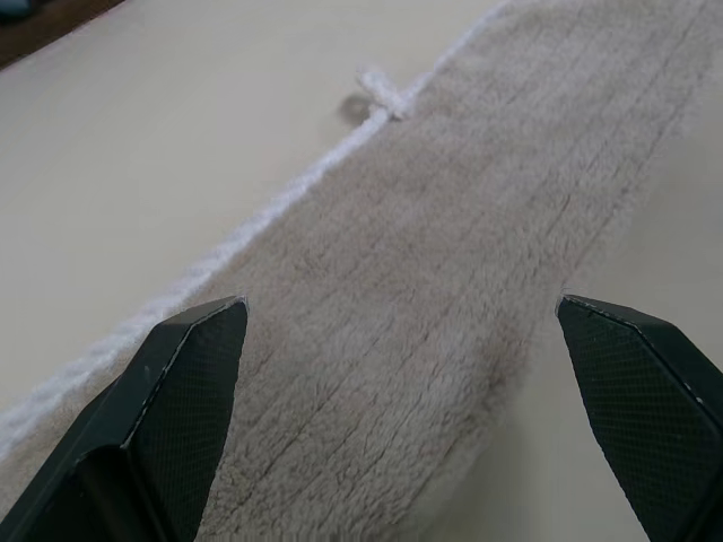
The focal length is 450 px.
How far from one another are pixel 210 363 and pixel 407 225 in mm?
90

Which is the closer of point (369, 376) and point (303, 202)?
point (369, 376)

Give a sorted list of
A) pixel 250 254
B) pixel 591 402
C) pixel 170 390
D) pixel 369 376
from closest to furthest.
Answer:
pixel 170 390 < pixel 591 402 < pixel 369 376 < pixel 250 254

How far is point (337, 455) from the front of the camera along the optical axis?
109 millimetres

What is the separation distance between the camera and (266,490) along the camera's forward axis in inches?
4.17

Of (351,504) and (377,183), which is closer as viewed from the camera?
(351,504)

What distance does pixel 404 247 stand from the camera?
146 mm

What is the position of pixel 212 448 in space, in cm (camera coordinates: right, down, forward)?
(-2.6, 3.1, 7.8)

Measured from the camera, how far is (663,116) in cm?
16.6

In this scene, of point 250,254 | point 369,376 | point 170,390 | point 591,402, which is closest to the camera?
point 170,390

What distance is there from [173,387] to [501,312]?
91 mm

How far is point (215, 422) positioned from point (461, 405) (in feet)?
0.201

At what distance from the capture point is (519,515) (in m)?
0.101

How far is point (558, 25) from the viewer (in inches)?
8.36

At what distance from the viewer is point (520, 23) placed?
0.220 m

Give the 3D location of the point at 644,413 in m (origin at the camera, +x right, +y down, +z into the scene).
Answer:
(0.046, 0.023, 0.071)

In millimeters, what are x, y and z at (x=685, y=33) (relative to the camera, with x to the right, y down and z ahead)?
(141, -104, 192)

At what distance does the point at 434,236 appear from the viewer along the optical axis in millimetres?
148

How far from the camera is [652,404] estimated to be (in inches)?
2.72

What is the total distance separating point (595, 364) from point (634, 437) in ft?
0.053

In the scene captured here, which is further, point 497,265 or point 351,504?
point 497,265

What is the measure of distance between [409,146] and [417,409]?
107 millimetres
